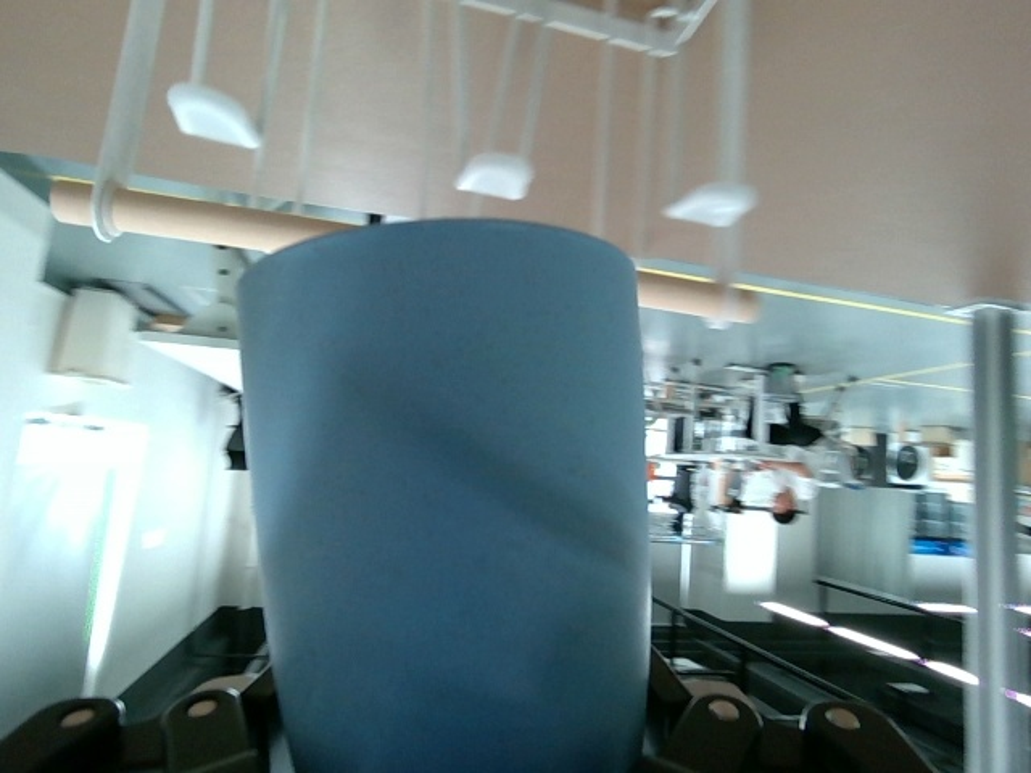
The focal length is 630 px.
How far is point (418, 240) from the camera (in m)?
0.087
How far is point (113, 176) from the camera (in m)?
0.204
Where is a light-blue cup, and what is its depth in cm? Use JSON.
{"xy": [445, 401], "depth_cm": 8.9}
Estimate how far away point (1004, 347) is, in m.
0.769
